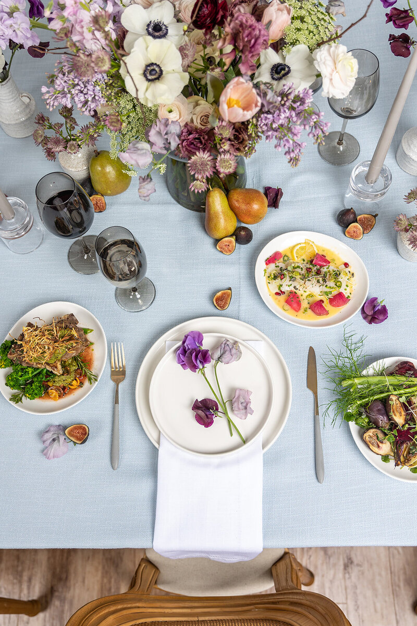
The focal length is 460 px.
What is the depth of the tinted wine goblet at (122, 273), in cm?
109.5
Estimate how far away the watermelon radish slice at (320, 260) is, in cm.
123.6
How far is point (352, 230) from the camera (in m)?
1.278
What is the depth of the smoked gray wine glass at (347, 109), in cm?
118.7
